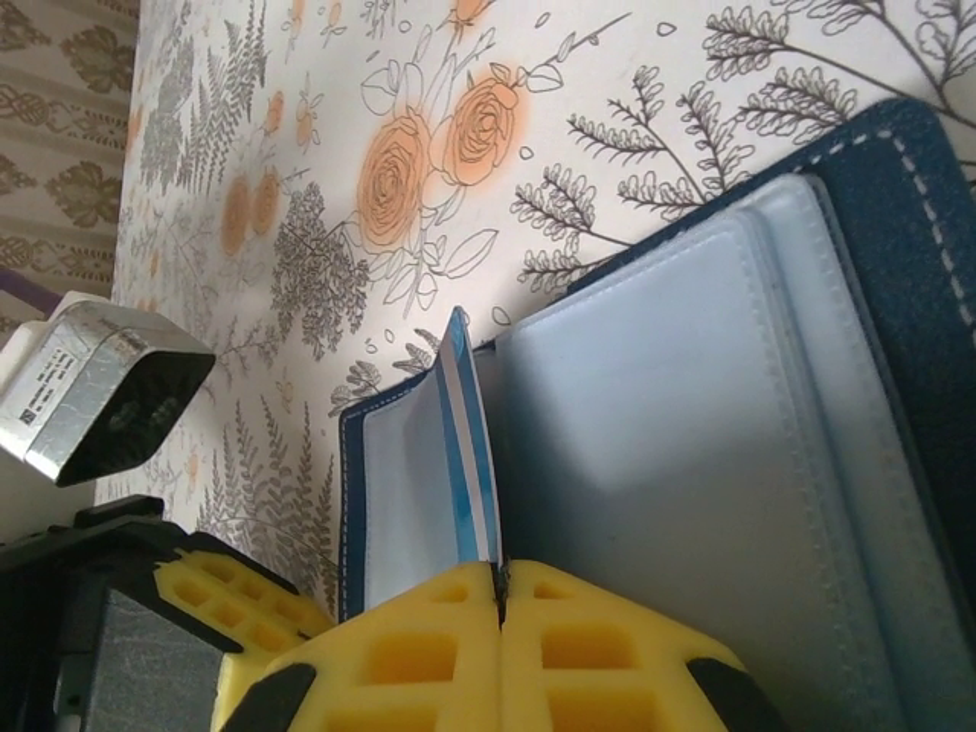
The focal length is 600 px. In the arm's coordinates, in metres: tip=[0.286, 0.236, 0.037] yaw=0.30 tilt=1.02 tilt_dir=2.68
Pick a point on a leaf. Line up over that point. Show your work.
Leaf: at (473, 250)
Where the gripper would land: (579, 578)
Error right in the image: about -0.032 m
Error up in the image: about 0.073 m
Image right, in the arm's axes = (cos(yaw), sin(yaw)) = (cos(0.30), sin(0.30)) = (0.955, 0.296)
Image up, in the arm's axes = (-sin(yaw), cos(yaw)) = (-0.296, 0.955)
Move = error right * image right + error up * image up = -0.032 * (0.955, 0.296) + 0.073 * (-0.296, 0.955) = (-0.052, 0.060) m
Target = tip + move = (0.286, 0.236) + (-0.052, 0.060) = (0.234, 0.296) m
Length of the move = sqrt((-0.052)^2 + 0.060^2) = 0.079 m
Lined up before the move (within 0.02 m)? 0.079 >= 0.02, so no
